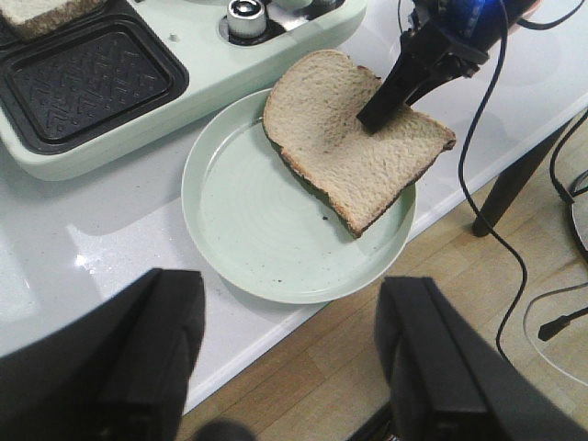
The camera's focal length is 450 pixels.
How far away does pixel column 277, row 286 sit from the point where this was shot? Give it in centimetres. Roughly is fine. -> 34 cm
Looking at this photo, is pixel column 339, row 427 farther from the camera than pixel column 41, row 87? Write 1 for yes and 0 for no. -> 1
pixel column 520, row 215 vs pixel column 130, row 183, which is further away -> pixel column 520, row 215
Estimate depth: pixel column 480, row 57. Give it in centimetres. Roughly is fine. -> 30 cm
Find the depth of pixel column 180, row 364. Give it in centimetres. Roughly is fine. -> 9 cm
